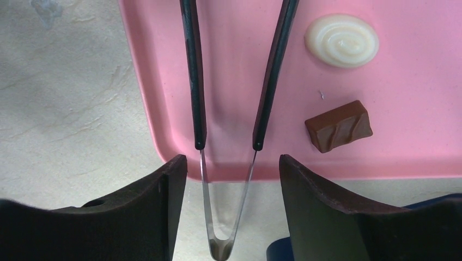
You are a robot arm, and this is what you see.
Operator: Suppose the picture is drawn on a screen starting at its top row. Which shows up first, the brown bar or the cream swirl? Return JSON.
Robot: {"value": "the cream swirl"}
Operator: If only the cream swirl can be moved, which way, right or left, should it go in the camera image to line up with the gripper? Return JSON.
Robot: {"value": "left"}
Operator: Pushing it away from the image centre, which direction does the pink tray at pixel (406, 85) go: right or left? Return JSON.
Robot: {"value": "right"}
